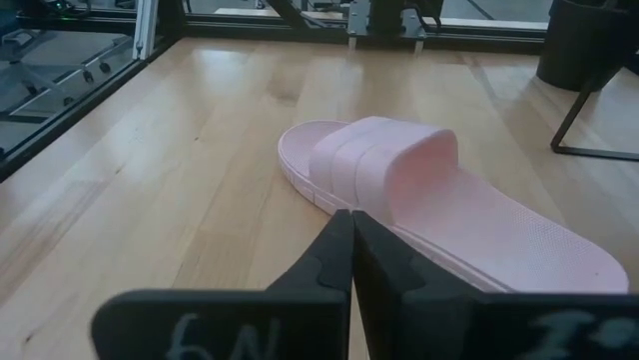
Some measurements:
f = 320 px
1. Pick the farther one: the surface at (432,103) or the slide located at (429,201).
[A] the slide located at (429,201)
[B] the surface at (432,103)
B
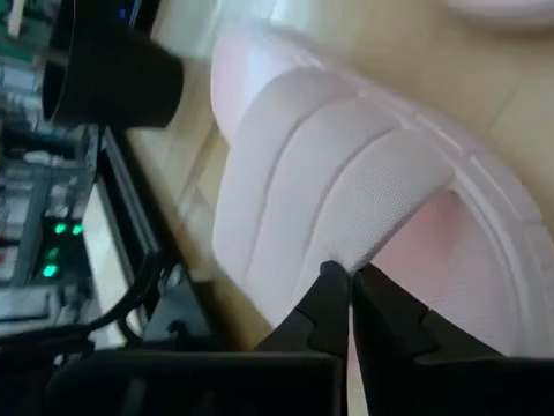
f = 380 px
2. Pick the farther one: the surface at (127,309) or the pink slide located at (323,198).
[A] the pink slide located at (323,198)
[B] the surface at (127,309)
B
